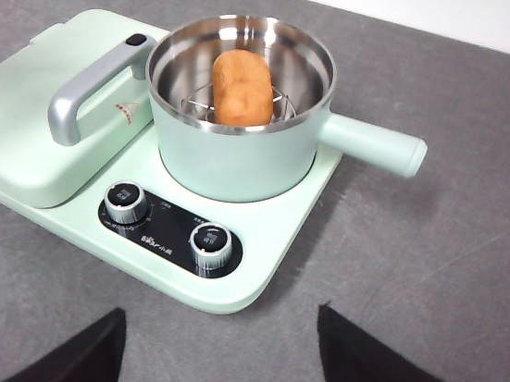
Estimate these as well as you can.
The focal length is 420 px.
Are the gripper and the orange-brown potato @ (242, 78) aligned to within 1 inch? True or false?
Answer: false
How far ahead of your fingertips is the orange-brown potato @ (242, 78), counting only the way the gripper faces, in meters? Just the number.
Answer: 0.255
